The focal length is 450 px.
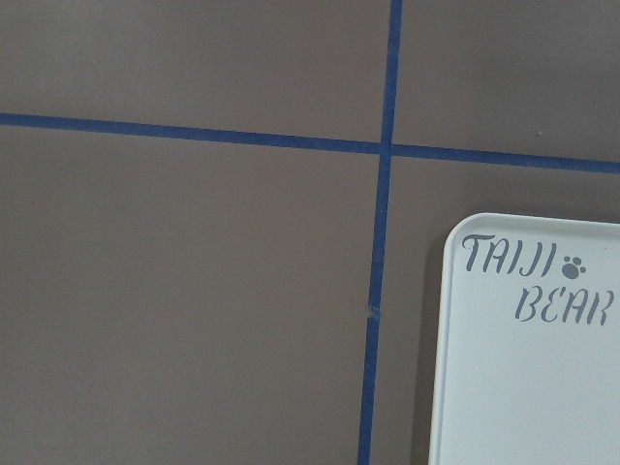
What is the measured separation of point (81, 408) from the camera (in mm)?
365

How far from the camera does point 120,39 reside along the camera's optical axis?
1.236 ft

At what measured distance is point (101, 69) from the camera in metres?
0.376

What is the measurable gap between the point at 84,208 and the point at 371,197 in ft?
0.777

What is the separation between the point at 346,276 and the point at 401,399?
0.110m

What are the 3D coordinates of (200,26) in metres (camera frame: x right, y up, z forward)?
(-0.093, 0.175, 0.377)

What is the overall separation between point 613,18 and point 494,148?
15.4 cm

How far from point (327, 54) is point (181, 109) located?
130mm

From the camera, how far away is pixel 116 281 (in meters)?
0.369

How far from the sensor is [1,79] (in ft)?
1.229

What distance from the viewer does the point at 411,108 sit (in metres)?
0.376

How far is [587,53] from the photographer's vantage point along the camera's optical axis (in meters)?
0.379

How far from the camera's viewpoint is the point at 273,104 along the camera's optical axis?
376 mm

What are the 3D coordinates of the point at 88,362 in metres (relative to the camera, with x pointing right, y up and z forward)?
(-0.181, -0.104, 0.367)

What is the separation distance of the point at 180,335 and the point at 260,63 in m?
0.235

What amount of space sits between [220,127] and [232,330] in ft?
0.552

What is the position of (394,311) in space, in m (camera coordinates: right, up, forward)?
(0.069, -0.063, 0.370)

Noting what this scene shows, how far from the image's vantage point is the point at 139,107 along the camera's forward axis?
0.375m
